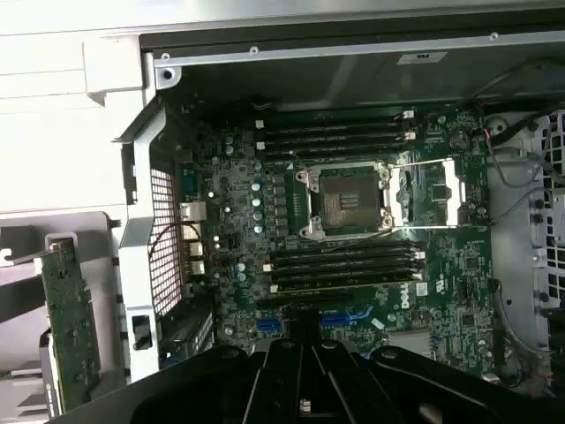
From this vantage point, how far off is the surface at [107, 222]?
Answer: Approx. 36.0 cm
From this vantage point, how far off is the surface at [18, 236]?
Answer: Approx. 33.8 cm
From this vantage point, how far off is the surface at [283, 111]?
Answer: Approx. 33.9 cm
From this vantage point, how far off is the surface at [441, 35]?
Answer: Approx. 19.8 cm
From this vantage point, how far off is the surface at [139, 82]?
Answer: Approx. 19.2 cm
